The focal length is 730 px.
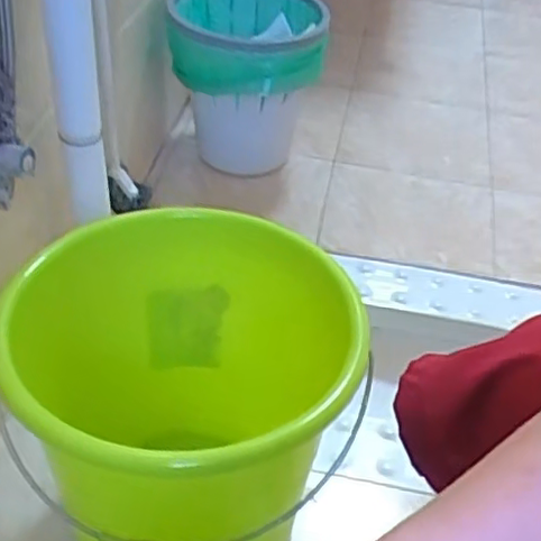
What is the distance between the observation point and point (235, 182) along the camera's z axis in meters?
1.316

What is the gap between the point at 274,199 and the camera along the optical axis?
135.0cm

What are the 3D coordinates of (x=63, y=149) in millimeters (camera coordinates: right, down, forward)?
(-240, -140, 864)

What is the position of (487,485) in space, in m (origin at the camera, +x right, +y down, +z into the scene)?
(0.087, 0.087, 0.288)

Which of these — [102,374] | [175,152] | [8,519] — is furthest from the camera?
[175,152]

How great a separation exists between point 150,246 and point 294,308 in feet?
0.543

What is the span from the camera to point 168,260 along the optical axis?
78.1 centimetres

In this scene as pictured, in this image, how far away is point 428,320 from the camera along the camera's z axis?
111.2cm

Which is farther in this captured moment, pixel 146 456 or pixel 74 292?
pixel 74 292

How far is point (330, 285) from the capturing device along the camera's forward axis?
75.2 centimetres

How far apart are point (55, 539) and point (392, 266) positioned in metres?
0.654

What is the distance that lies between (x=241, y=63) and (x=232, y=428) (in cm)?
54.4

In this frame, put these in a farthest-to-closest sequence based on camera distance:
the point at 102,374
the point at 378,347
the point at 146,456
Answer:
the point at 378,347, the point at 102,374, the point at 146,456

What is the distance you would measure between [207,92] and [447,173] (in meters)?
0.496

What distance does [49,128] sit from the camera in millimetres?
839

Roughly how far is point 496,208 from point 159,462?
0.972 metres

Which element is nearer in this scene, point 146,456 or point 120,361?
point 146,456

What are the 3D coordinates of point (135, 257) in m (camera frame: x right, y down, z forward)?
(-0.144, -0.014, 0.786)

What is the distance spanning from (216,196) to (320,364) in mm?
559

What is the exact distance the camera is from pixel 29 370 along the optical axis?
86.6 cm

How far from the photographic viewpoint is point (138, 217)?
0.755 meters

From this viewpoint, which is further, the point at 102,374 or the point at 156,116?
the point at 156,116

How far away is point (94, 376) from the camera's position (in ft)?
2.873
